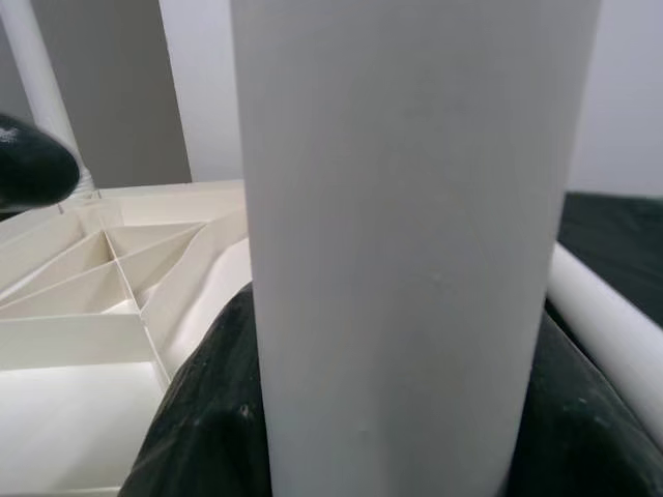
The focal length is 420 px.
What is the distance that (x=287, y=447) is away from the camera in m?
0.060

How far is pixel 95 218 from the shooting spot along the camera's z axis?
0.383m

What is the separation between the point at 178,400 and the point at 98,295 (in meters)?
0.306

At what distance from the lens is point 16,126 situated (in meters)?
0.087

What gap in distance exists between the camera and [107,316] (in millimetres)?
264

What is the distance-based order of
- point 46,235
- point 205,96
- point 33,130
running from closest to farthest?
point 33,130, point 46,235, point 205,96

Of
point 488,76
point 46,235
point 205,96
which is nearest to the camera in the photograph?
point 488,76

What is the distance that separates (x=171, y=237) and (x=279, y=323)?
0.315m

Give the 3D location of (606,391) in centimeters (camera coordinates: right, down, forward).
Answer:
(3.8, 2.1, 5.8)

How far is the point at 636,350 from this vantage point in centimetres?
17.5

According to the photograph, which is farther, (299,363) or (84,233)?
(84,233)

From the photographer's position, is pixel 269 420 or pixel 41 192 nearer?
pixel 269 420

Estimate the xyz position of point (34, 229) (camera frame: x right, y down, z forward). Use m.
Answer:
(-0.241, -0.011, 0.338)

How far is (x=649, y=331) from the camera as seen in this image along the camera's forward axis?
7.02 inches

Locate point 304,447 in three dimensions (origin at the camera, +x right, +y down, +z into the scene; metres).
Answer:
(-0.004, 0.029, 0.059)

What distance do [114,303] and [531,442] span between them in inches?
13.29

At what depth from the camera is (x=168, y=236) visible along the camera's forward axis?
34.7 centimetres

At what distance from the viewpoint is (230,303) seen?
7.5cm

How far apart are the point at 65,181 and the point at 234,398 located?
7.1 centimetres

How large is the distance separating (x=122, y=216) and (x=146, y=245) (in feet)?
0.244

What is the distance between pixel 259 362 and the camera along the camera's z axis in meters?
0.062

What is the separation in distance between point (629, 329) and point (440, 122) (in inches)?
7.33
